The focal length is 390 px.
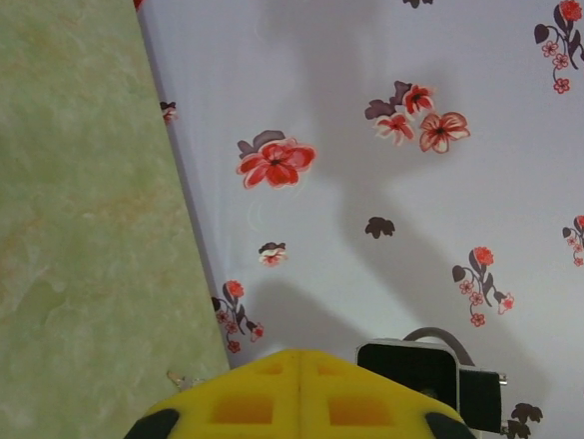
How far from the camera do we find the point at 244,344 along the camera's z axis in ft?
2.06

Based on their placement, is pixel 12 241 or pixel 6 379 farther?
pixel 12 241

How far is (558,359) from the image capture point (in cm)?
56.0

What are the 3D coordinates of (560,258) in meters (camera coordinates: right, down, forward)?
(0.379, 0.055, 0.545)

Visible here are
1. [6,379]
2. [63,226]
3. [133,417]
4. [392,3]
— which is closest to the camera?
[6,379]

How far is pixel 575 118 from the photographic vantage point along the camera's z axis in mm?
524

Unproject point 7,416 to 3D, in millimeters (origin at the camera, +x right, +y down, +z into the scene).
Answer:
(-178, 123, 244)

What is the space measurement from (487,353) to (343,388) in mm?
603

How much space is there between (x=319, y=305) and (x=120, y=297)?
31.3 centimetres

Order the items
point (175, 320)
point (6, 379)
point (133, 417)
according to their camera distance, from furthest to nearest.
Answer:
1. point (175, 320)
2. point (133, 417)
3. point (6, 379)

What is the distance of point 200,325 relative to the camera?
52.1 cm

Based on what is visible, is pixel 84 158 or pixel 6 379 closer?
pixel 6 379

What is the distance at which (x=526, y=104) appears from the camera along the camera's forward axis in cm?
53.1

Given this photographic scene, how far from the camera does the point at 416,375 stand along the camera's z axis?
0.535 ft

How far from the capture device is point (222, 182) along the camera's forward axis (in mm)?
605

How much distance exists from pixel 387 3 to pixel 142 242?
1.493 feet

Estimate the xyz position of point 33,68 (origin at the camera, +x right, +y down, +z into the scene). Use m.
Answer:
(-0.222, -0.129, 0.336)

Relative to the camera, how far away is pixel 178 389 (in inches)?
17.07

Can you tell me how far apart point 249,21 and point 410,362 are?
0.55 m

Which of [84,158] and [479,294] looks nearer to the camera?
[84,158]

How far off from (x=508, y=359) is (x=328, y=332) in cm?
26.7

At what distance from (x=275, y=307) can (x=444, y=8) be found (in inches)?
19.44

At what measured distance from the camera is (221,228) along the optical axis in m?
0.61
